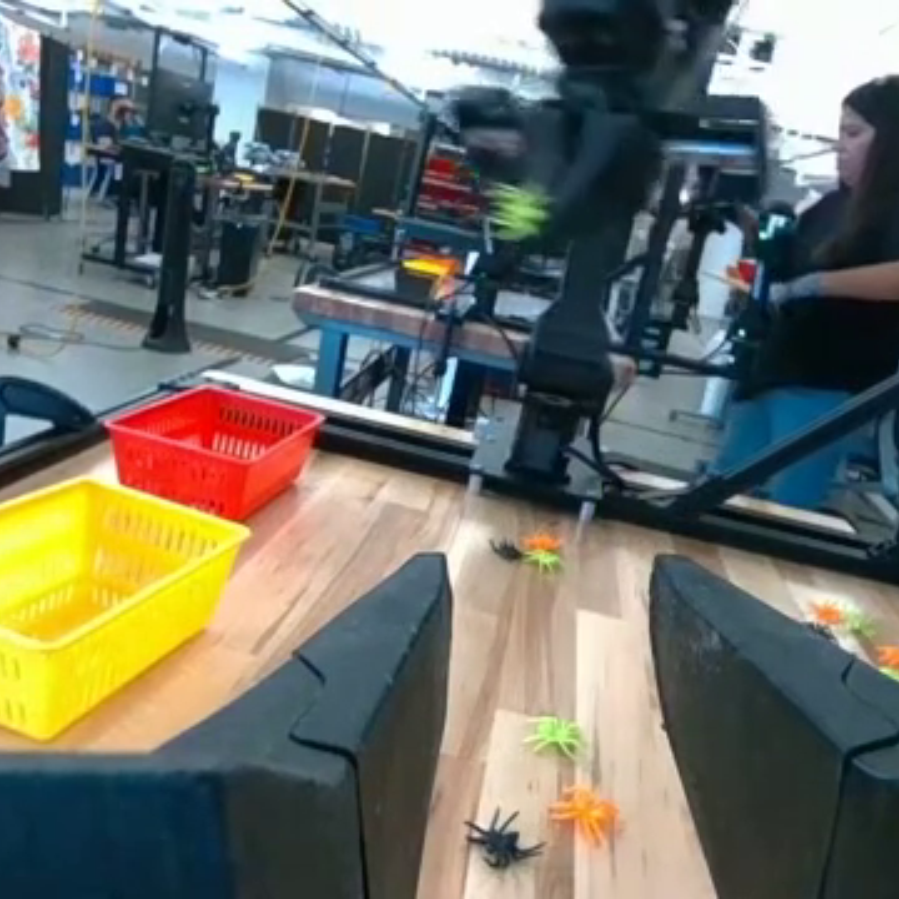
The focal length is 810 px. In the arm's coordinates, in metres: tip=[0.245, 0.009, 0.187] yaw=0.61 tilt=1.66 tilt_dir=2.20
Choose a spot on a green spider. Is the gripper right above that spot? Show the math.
Green spider: at (555, 735)
Going straight down, the gripper lands: below the image
Gap right in the image ≈ 0.065 m
Gap up in the image ≈ 0.272 m
Image right, in the arm's axes = (cos(yaw), sin(yaw)) = (cos(0.61), sin(0.61)) = (0.820, 0.573)
Image up, in the arm's axes = (-sin(yaw), cos(yaw)) = (-0.573, 0.820)
Move = gap right × image right + gap up × image up = 0.065 × (0.820, 0.573) + 0.272 × (-0.573, 0.820) = (-0.103, 0.260) m
Target = tip + move = (0.245, 0.009) + (-0.103, 0.260) = (0.142, 0.269) m
Length of the move = √((-0.103)² + 0.260²) = 0.280 m
Lined up (within 0.02 m)? 0.280 ≥ 0.02, so no
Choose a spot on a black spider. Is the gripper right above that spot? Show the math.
Black spider: at (493, 837)
Going straight down, the gripper lands: below the image
Gap right in the image ≈ 0.033 m
Gap up in the image ≈ 0.192 m
Image right, in the arm's axes = (cos(yaw), sin(yaw)) = (cos(0.61), sin(0.61)) = (0.820, 0.573)
Image up, in the arm's axes = (-sin(yaw), cos(yaw)) = (-0.573, 0.820)
Move = gap right × image right + gap up × image up = 0.033 × (0.820, 0.573) + 0.192 × (-0.573, 0.820) = (-0.083, 0.176) m
Target = tip + move = (0.245, 0.009) + (-0.083, 0.176) = (0.162, 0.185) m
Length of the move = √((-0.083)² + 0.176²) = 0.195 m
Lined up (within 0.02 m)? 0.195 ≥ 0.02, so no
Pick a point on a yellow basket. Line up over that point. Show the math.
Yellow basket: at (26, 603)
Going straight down, the gripper lands: below the image
Gap right in the image ≈ -0.222 m
Gap up in the image ≈ 0.290 m
Image right, in the arm's axes = (cos(yaw), sin(yaw)) = (cos(0.61), sin(0.61)) = (0.820, 0.573)
Image up, in the arm's axes = (-sin(yaw), cos(yaw)) = (-0.573, 0.820)
Move = gap right × image right + gap up × image up = -0.222 × (0.820, 0.573) + 0.290 × (-0.573, 0.820) = (-0.348, 0.111) m
Target = tip + move = (0.245, 0.009) + (-0.348, 0.111) = (-0.103, 0.120) m
Length of the move = √((-0.348)² + 0.111²) = 0.365 m
Lined up before the move (within 0.02 m)? 0.365 ≥ 0.02, so no
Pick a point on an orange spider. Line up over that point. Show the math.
Orange spider: at (583, 807)
Going straight down, the gripper lands: below the image
Gap right in the image ≈ 0.075 m
Gap up in the image ≈ 0.221 m
Image right, in the arm's axes = (cos(yaw), sin(yaw)) = (cos(0.61), sin(0.61)) = (0.820, 0.573)
Image up, in the arm's axes = (-sin(yaw), cos(yaw)) = (-0.573, 0.820)
Move = gap right × image right + gap up × image up = 0.075 × (0.820, 0.573) + 0.221 × (-0.573, 0.820) = (-0.065, 0.224) m
Target = tip + move = (0.245, 0.009) + (-0.065, 0.224) = (0.180, 0.233) m
Length of the move = √((-0.065)² + 0.224²) = 0.233 m
Lined up before the move (within 0.02 m)? 0.233 ≥ 0.02, so no
